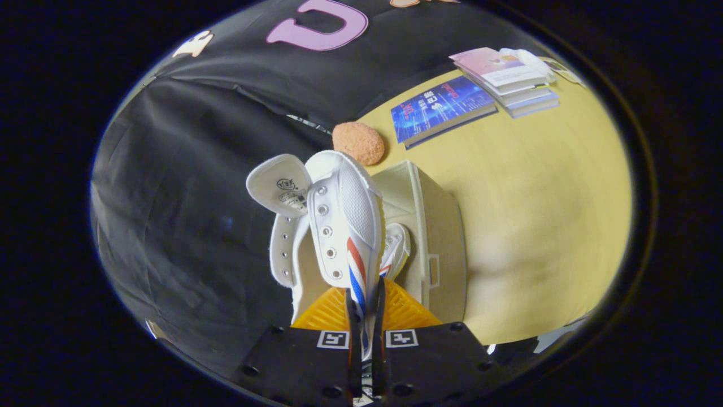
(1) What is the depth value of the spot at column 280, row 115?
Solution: around 643 mm
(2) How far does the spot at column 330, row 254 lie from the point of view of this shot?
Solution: around 124 mm
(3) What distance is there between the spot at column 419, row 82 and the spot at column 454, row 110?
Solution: around 374 mm
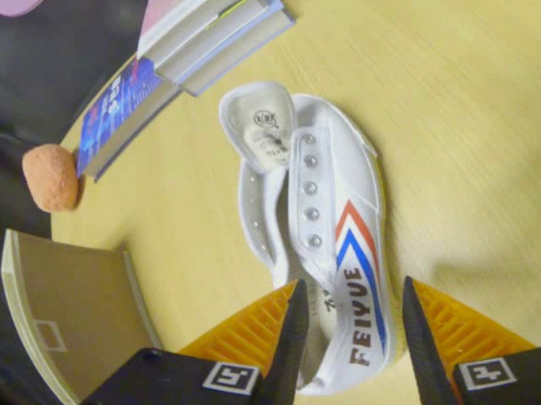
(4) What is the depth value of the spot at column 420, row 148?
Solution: around 213 mm
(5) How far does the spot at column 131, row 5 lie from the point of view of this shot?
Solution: around 527 mm
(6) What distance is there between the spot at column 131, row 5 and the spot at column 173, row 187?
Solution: around 540 mm
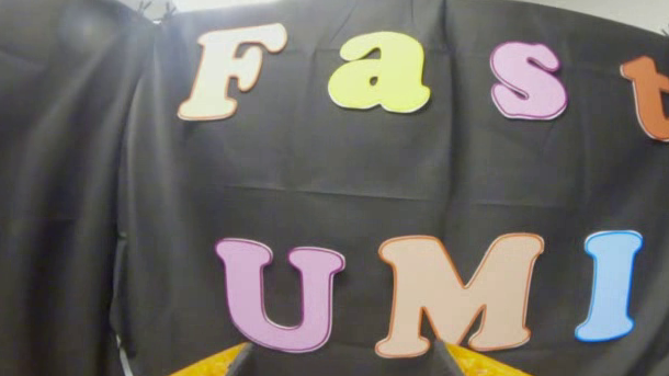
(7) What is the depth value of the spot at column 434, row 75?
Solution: around 764 mm
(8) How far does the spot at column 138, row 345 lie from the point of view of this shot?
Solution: around 822 mm
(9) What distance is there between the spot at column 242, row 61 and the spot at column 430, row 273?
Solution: around 758 mm
